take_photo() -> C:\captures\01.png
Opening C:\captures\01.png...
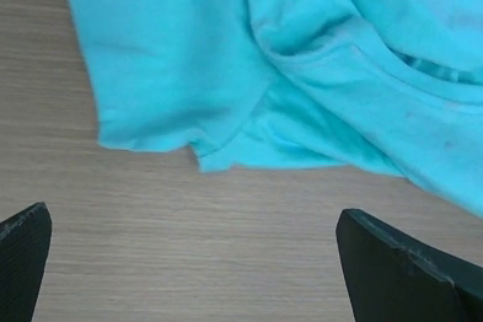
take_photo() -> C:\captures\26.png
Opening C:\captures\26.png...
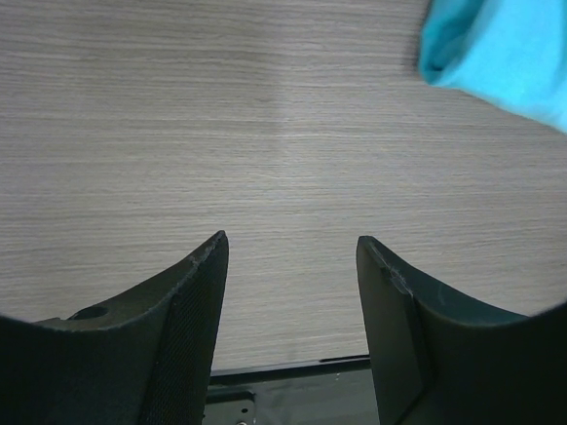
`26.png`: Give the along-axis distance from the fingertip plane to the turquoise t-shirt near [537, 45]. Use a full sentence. Counting only the direction the gripper points, the turquoise t-shirt near [537, 45] is ahead of the jaw tips by 0.157 metres.
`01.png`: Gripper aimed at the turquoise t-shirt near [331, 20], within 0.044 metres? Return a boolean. false
